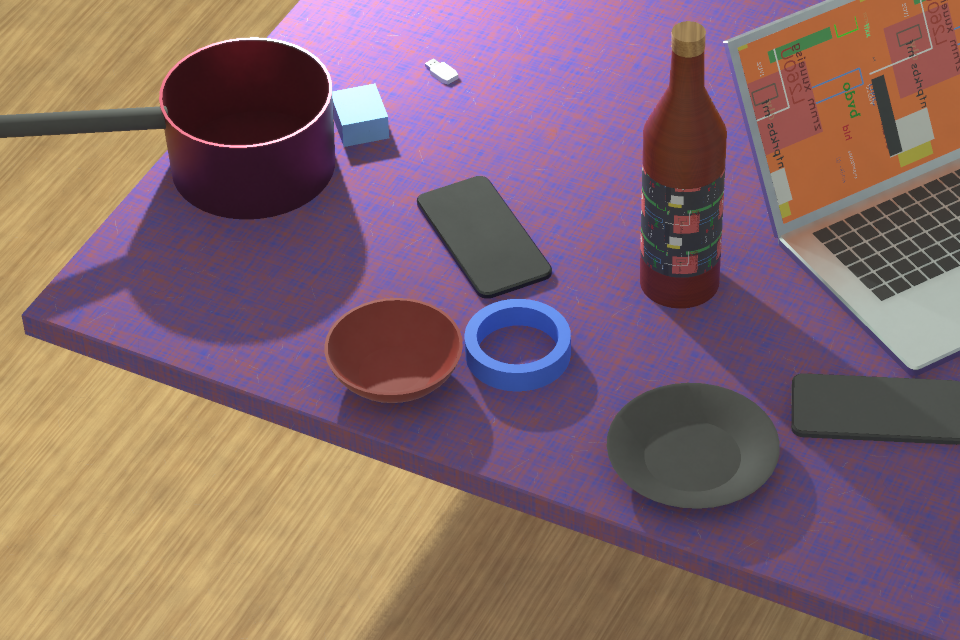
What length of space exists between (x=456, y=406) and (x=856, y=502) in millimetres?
374

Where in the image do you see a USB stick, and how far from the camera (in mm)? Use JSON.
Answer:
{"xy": [442, 71], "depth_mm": 2863}

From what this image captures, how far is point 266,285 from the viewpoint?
8.683 feet

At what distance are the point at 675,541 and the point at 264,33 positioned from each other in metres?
1.936

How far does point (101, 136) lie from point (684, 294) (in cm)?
160.5

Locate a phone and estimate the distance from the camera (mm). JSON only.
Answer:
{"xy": [484, 237], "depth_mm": 2676}

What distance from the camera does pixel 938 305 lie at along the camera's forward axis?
8.490 ft

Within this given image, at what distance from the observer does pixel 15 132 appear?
8.682 ft

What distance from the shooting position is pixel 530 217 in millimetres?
2708

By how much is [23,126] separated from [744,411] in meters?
0.744

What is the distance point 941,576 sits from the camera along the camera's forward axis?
236.5cm

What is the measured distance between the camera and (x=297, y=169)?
8.829 ft

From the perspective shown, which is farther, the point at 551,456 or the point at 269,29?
the point at 269,29

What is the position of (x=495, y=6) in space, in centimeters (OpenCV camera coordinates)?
(1.7, -33.5, 295.2)

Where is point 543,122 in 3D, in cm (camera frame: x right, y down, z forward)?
(6.5, -20.1, 281.1)

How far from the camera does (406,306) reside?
257.4cm

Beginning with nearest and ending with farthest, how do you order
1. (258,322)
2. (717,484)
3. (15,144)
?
1. (717,484)
2. (258,322)
3. (15,144)

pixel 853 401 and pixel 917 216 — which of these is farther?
pixel 917 216

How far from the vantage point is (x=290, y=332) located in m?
2.599
